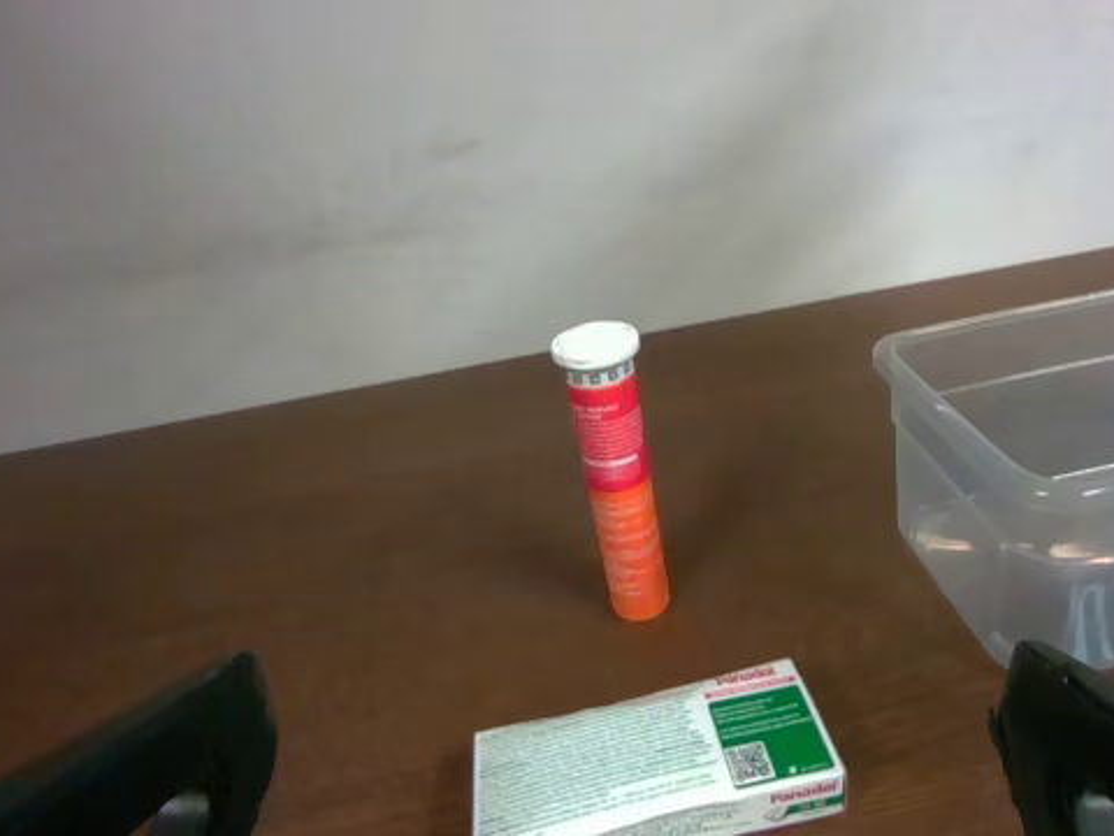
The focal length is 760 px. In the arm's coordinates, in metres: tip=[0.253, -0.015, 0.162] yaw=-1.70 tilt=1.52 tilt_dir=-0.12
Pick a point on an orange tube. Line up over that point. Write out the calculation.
Orange tube: pixel (620, 474)
Going straight down, the gripper lands: below the image
Gap right in the image: about -0.022 m
Gap up in the image: about 0.192 m
Image right, in the arm's axes = (cos(yaw), sin(yaw)) = (cos(-1.70), sin(-1.70)) = (-0.129, -0.992)
Image up, in the arm's axes = (-sin(yaw), cos(yaw)) = (0.992, -0.129)
Move = gap right * image right + gap up * image up = -0.022 * (-0.129, -0.992) + 0.192 * (0.992, -0.129) = (0.193, -0.003) m
Goal = tip + move = (0.253, -0.015) + (0.193, -0.003) = (0.446, -0.018) m
Length of the move = sqrt(0.193^2 + (-0.003)^2) = 0.193 m
Lined up before moving (within 0.02 m)? 0.193 >= 0.02, so no
